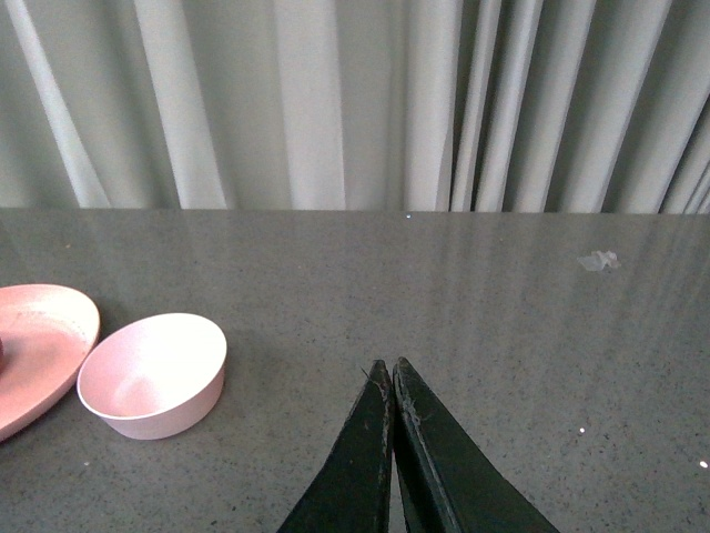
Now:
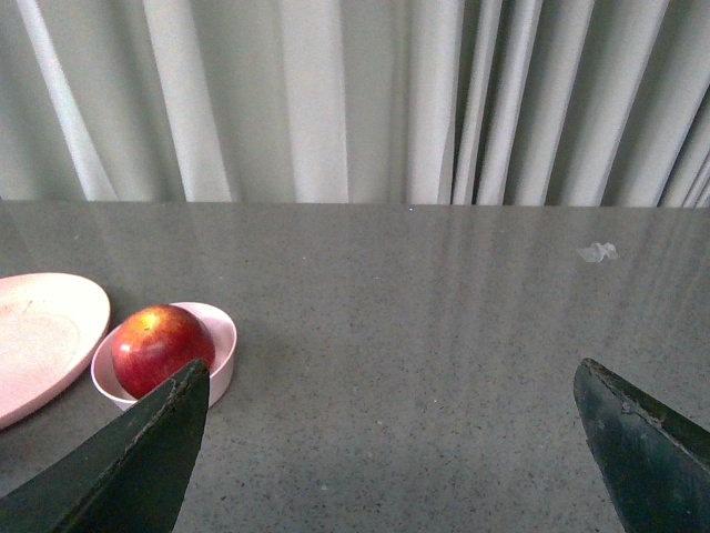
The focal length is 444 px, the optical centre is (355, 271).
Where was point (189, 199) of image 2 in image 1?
[183, 206]
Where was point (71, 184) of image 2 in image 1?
[64, 191]
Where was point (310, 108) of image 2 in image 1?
[305, 113]
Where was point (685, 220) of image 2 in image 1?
[686, 227]
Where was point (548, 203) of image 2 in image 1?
[548, 210]
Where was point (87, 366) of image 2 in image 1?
[73, 382]
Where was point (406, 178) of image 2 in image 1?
[404, 184]
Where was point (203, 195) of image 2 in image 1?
[198, 202]
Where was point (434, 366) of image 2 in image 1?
[432, 381]
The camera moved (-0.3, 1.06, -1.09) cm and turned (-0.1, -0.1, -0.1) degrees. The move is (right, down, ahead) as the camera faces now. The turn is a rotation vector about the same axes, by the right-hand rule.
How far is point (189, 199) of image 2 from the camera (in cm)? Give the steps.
Same point in image 1: (183, 206)
Lens distortion: small
Without the rotation = (183, 206) rotated by (0.1, 0.1, 0.1) degrees = (184, 205)
Shift in y = 205 − 199 = 6 px, too small to triangulate
Estimated depth ≈ 73.0 cm
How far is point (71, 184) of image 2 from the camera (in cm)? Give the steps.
Same point in image 1: (64, 191)
Lens distortion: small
Without the rotation = (64, 191) rotated by (0.1, 0.1, 0.1) degrees = (65, 190)
Shift in x = 65 − 71 = -6 px, too small to triangulate
Estimated depth ≈ 74.6 cm
